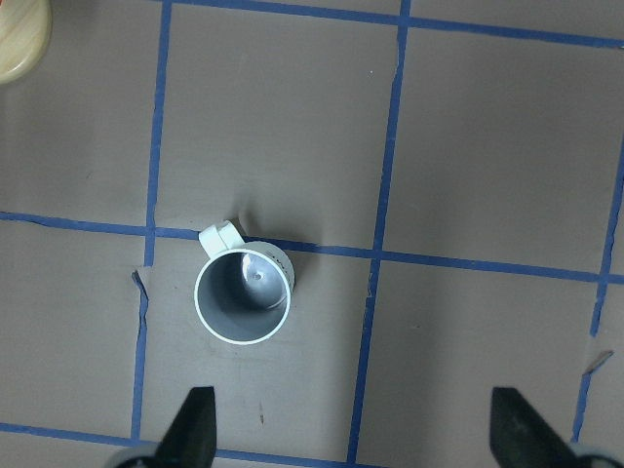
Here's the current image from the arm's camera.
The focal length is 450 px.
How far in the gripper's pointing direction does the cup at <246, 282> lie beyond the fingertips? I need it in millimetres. 317
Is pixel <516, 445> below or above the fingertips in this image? below
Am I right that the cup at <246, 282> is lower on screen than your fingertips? no
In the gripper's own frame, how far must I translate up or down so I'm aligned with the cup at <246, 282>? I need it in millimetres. 28 down
